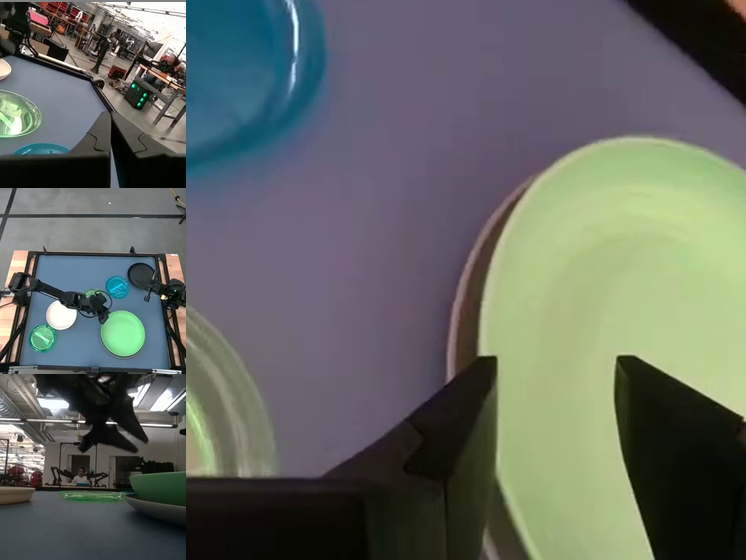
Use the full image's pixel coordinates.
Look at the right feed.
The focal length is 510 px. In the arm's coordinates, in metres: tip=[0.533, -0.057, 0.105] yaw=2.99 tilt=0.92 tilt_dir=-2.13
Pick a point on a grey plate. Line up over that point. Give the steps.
Grey plate: at (466, 306)
Going straight down, the gripper lands at: (413, 448)
Gap right in the image ≈ 0.012 m
Gap up in the image ≈ 0.053 m
Image right, in the arm's axes = (cos(yaw), sin(yaw)) = (cos(2.99), sin(2.99)) = (-0.989, 0.151)
Image up, in the arm's axes = (-sin(yaw), cos(yaw)) = (-0.151, -0.989)
Move = gap right × image right + gap up × image up = 0.012 × (-0.989, 0.151) + 0.053 × (-0.151, -0.989) = (-0.020, -0.051) m
Target = tip + move = (0.533, -0.057) + (-0.020, -0.051) = (0.513, -0.108) m
Distance to move = √((-0.020)² + (-0.051)²) = 0.055 m
Already lined up (within 0.02 m)? 0.055 ≥ 0.02, so no
